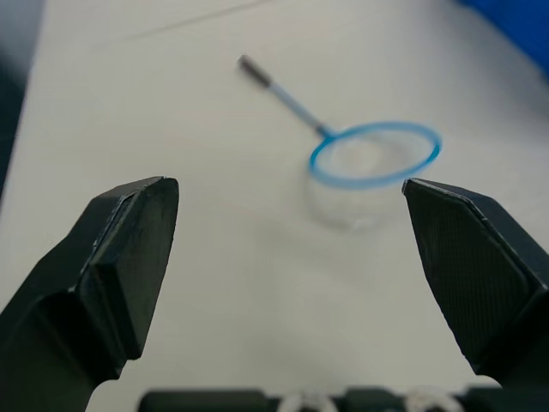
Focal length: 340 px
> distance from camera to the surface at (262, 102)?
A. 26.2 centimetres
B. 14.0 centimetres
A
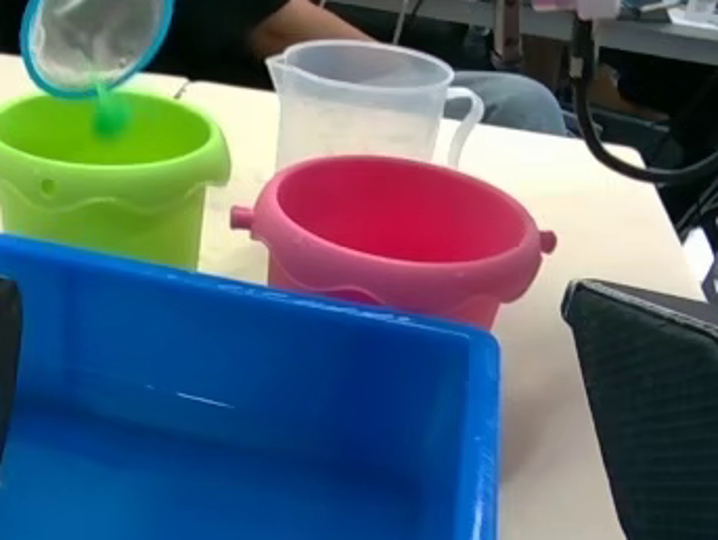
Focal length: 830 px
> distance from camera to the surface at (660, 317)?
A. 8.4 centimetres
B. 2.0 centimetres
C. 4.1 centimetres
A
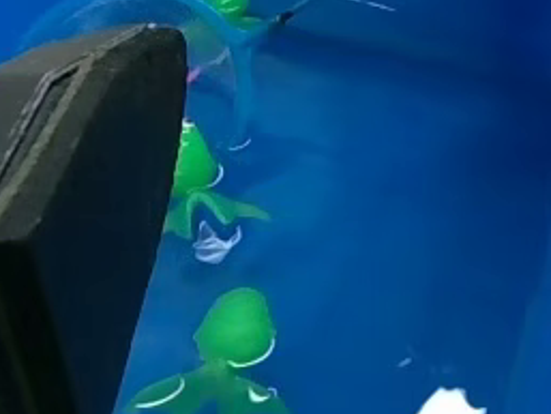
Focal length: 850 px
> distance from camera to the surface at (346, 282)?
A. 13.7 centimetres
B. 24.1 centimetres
B
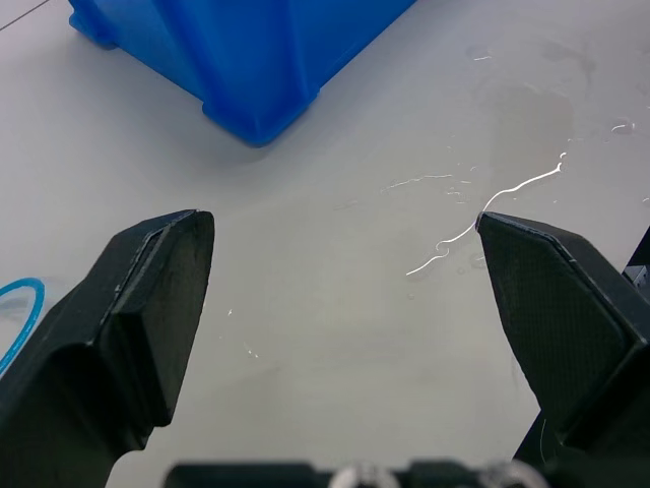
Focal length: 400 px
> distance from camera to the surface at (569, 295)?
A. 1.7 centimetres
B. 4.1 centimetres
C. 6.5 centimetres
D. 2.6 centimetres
C
